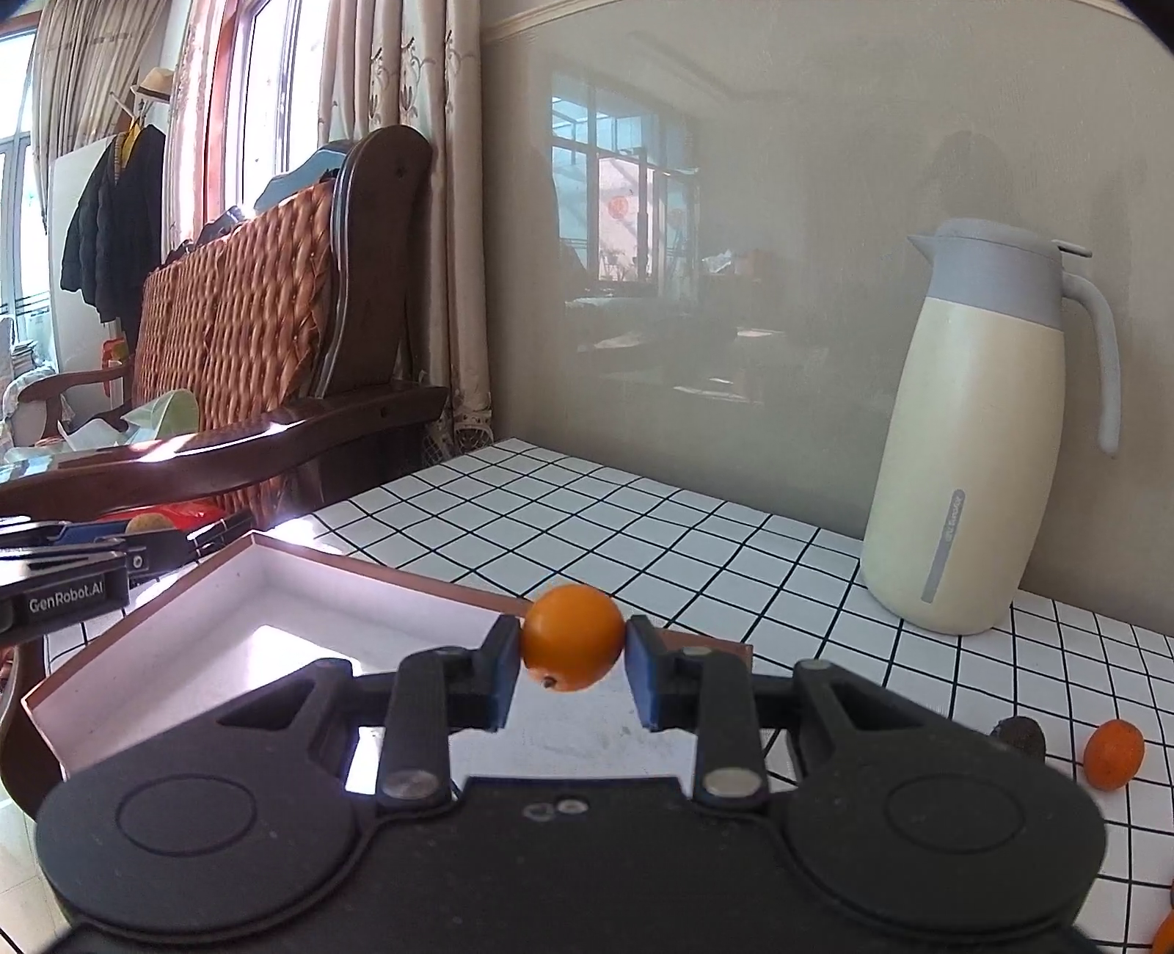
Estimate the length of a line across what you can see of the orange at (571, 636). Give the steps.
Actual span ~ 2.8 cm
Edges: (532, 676), (609, 599)
Span in the image = sqrt((609 - 532)**2 + (676 - 599)**2) = 109 px
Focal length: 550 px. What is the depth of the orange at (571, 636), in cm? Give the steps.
Depth = focal length * actual span / span in the image = 550 * 2.8 / 109 = 14.1 cm
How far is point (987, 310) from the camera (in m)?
0.24
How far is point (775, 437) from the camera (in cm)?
48.8
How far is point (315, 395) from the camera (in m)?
0.58
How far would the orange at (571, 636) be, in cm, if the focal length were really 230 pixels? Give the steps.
Depth = focal length * actual span / span in the image = 230 * 2.8 / 109 = 5.9 cm
